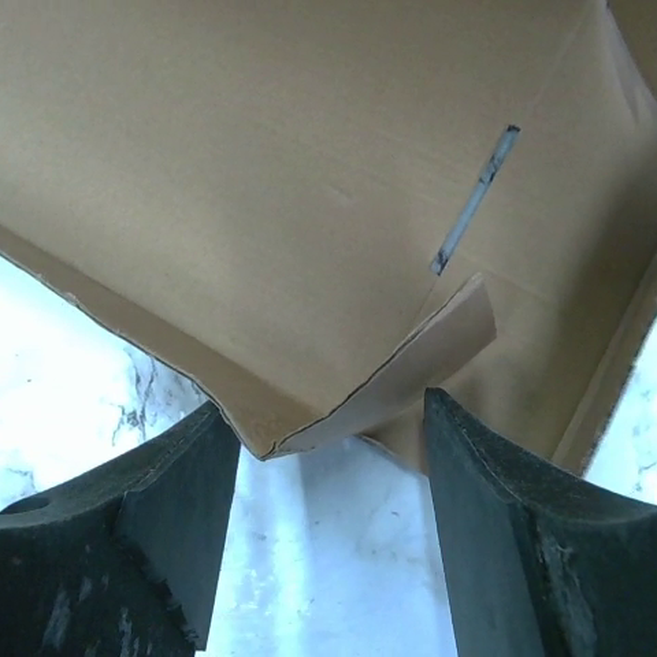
Prompt: Is the arm lined up on the cardboard at (240, 178), give or take 2 centimetres?
[1] No
[2] Yes
Response: [1]

